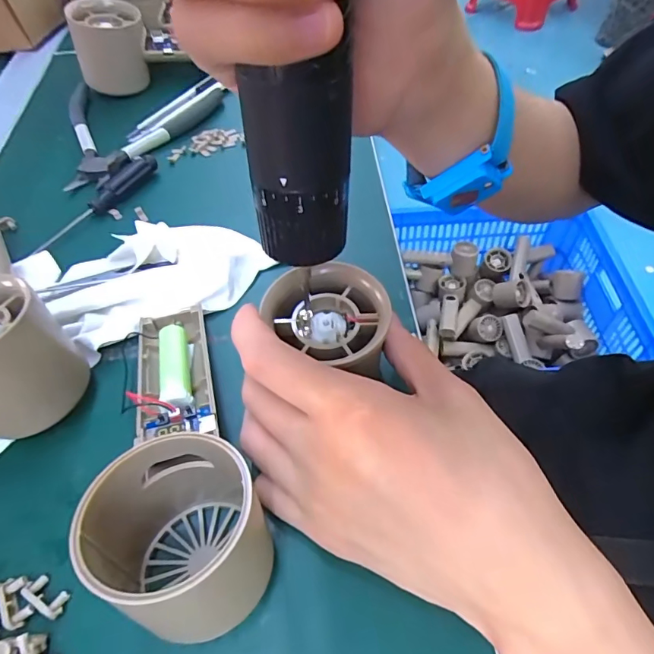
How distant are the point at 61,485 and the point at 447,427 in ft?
0.580

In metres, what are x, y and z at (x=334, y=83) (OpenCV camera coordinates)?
(0.002, -0.069, 0.134)

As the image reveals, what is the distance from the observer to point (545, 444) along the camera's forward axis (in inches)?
12.33

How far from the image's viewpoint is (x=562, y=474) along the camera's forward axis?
294 mm

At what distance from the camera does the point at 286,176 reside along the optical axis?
0.489ft

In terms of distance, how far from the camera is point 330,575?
19.0 cm

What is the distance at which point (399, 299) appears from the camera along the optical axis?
26.7 cm

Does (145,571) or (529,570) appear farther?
(145,571)

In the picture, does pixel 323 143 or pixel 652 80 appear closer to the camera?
pixel 323 143

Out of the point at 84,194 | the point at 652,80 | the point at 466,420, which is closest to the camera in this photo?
the point at 466,420

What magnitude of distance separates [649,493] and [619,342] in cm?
63.0

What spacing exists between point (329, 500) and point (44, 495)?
137 millimetres

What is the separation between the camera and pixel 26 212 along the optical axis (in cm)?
33.1

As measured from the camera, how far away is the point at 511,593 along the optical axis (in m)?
0.147

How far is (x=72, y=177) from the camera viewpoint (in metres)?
0.344

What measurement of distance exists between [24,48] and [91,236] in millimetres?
317

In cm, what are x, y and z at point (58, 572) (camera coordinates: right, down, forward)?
(-11.2, 10.2, 19.1)

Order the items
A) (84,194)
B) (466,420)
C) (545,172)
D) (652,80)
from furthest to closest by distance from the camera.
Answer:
(84,194) → (545,172) → (652,80) → (466,420)

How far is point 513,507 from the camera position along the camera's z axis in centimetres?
14.9

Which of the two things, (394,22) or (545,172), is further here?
(545,172)

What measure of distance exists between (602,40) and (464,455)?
6.560ft

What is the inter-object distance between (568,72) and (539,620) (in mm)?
2433

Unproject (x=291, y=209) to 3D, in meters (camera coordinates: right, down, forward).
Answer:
(-0.012, -0.039, 0.157)
